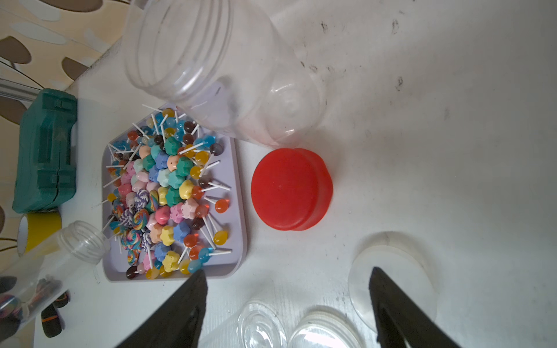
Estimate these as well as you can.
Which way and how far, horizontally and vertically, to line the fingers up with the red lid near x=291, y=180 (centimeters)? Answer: Right: 0.5 centimeters, up: 1.1 centimeters
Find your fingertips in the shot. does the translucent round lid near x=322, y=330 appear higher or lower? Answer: Lower
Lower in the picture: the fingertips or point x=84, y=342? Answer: Point x=84, y=342
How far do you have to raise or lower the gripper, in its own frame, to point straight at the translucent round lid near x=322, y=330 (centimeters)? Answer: Down: 9.9 centimeters
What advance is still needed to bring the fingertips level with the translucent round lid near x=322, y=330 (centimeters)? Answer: 2.9 centimeters
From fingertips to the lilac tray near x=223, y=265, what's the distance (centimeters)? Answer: 14.6 centimeters
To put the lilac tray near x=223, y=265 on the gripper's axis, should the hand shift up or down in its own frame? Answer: Down
